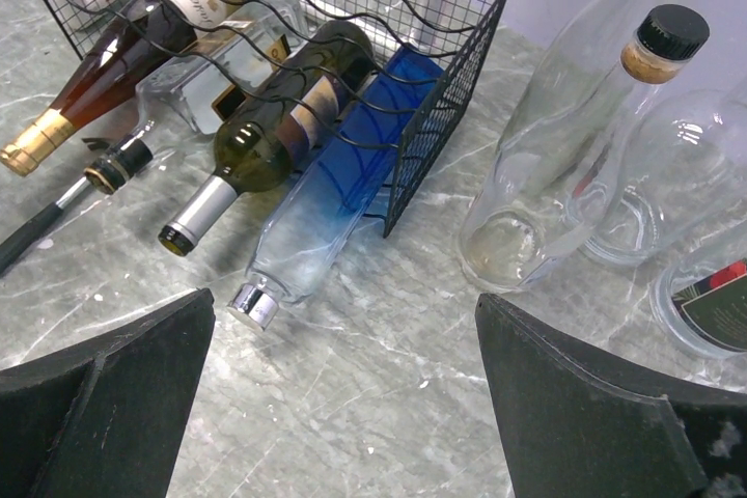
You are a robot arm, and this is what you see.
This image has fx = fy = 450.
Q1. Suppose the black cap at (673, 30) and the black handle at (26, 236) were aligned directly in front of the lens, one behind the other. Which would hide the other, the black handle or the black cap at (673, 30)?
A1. the black cap

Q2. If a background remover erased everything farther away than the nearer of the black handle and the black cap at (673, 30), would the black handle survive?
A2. no

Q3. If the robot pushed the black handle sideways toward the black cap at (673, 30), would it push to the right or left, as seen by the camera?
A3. right

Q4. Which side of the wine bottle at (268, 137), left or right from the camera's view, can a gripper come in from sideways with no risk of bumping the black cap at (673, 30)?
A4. left

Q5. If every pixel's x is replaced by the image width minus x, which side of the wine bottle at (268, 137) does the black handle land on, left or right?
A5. right

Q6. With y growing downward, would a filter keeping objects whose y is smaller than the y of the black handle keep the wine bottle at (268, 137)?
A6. yes

